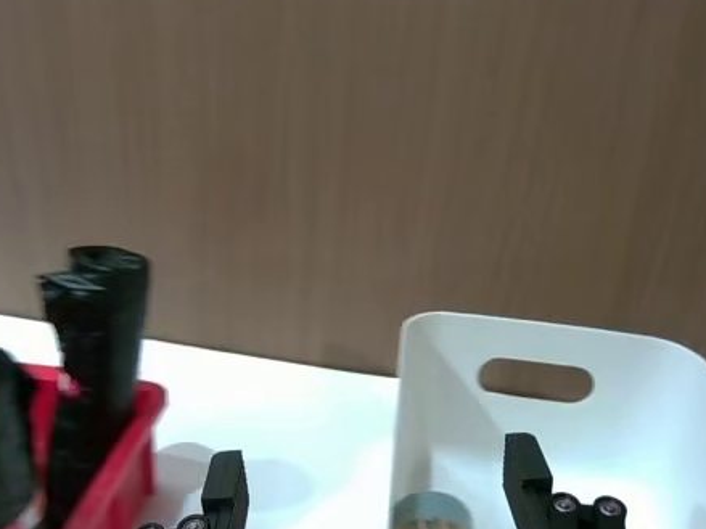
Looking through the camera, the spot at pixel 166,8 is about forty-six centimetres away.
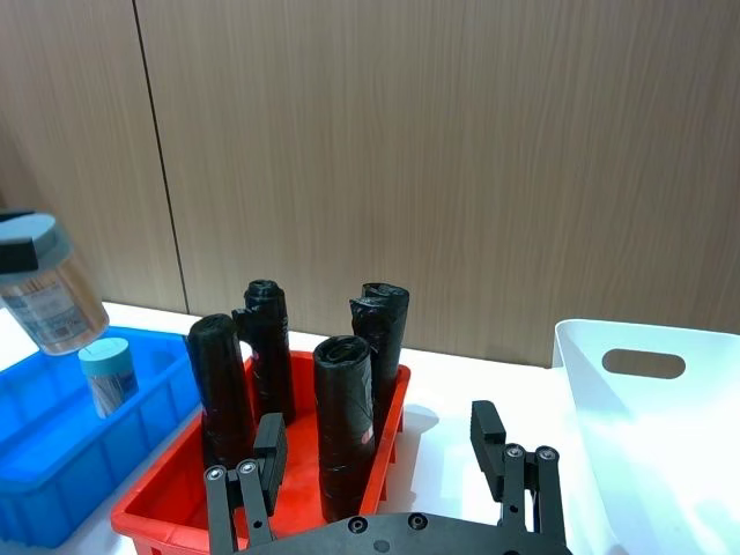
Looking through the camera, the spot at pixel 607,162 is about forty-nine centimetres away.
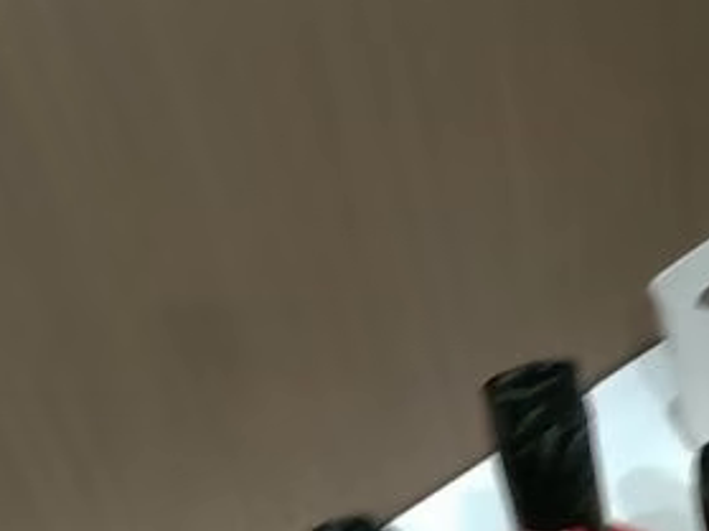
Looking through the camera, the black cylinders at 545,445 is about forty-two centimetres away.
